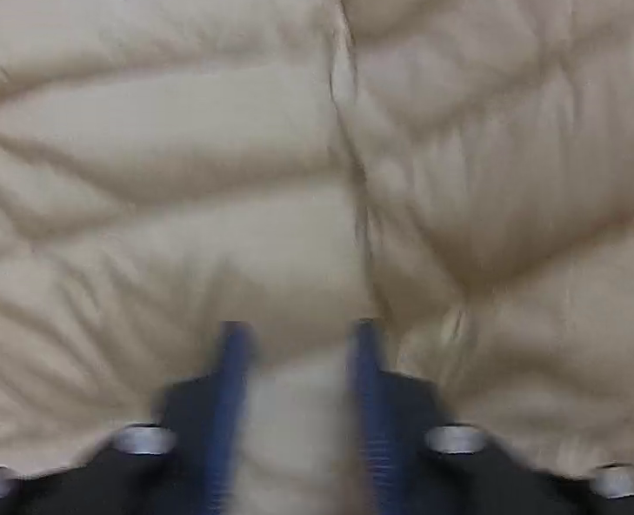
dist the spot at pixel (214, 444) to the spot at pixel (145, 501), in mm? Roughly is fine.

18 millimeters

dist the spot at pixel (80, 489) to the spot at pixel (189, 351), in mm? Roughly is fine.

54 millimeters

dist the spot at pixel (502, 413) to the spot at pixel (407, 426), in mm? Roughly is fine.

33 millimeters

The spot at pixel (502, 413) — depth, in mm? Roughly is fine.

111 millimeters

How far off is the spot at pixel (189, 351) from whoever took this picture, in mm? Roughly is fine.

123 millimeters

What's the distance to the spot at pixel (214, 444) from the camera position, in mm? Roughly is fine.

90 millimeters

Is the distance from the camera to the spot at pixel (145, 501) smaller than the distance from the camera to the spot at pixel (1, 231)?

yes

